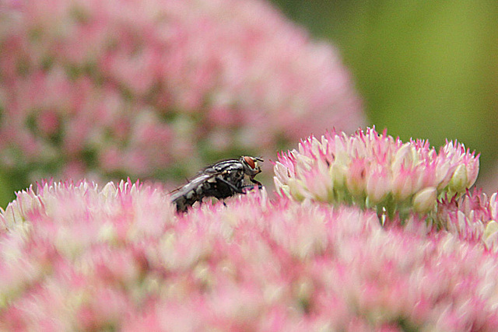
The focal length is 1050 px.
Q: What is the depth value of point (x=311, y=225)?
A: 10.5 cm
Q: Point (x=174, y=179) is how far from the fly near (x=219, y=182)?
A: 3.8 cm
Q: Tell me the distance from the viewpoint to the fly near (x=219, y=182).
A: 12.7 cm
